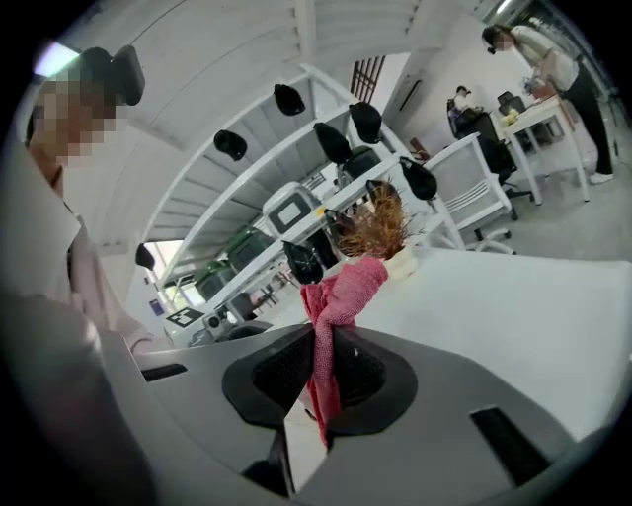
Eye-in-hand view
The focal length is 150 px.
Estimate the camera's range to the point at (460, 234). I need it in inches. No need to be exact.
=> It's 30in away.
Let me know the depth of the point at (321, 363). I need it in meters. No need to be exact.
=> About 0.09m from the camera.
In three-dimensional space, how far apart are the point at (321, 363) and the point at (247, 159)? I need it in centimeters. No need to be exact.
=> Looks like 150cm.
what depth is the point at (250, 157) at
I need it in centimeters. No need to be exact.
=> 111cm.
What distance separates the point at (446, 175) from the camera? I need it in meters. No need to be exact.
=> 0.67m.
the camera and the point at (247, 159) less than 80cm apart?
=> no
